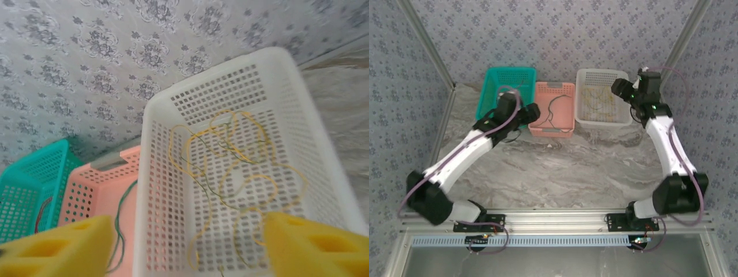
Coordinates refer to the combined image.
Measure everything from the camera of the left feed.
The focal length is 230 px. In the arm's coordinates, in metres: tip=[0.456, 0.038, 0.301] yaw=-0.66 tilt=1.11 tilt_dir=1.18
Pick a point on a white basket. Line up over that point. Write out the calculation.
White basket: at (158, 190)
Spot straight below the gripper: (287, 267)
Error right in the picture ≈ -0.160 m
Error up in the picture ≈ 0.114 m
Picture right, in the arm's axes = (cos(yaw), sin(yaw)) = (cos(-0.66), sin(-0.66)) = (0.790, -0.613)
Picture up, in the arm's axes = (-sin(yaw), cos(yaw)) = (0.613, 0.790)
Move = error right × picture right + error up × picture up = -0.160 × (0.790, -0.613) + 0.114 × (0.613, 0.790) = (-0.057, 0.188) m
Target = tip + move = (0.456, 0.038) + (-0.057, 0.188) = (0.399, 0.226) m
Length of the move = √((-0.057)² + 0.188²) = 0.196 m
Already lined up (within 0.02 m)? 0.196 ≥ 0.02, so no
